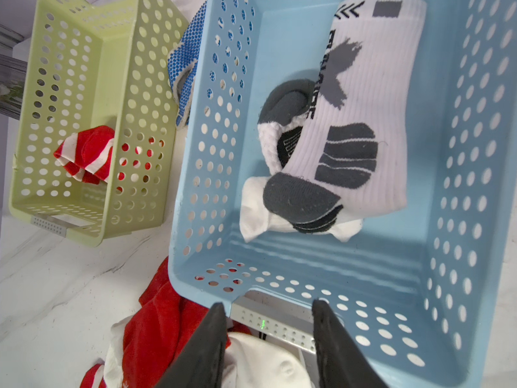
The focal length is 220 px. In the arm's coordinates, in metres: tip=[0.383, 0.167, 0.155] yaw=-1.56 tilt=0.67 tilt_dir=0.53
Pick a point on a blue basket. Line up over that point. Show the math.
Blue basket: pixel (464, 201)
Going straight down, the gripper lands at: (318, 258)
Offset right in the image ≈ 0.102 m
Offset up in the image ≈ 0.050 m
Image right, in the arm's axes = (cos(yaw), sin(yaw)) = (cos(-1.56), sin(-1.56)) = (0.011, -1.000)
Image up, in the arm's axes = (-sin(yaw), cos(yaw)) = (1.000, 0.011)
Move = offset right × image right + offset up × image up = 0.102 × (0.011, -1.000) + 0.050 × (1.000, 0.011) = (0.051, -0.101) m
Goal = tip + move = (0.383, 0.167) + (0.051, -0.101) = (0.434, 0.066) m
Distance to move = √(0.051² + (-0.101)²) = 0.113 m
Lined up before moving (within 0.02 m)? 0.113 ≥ 0.02, so no
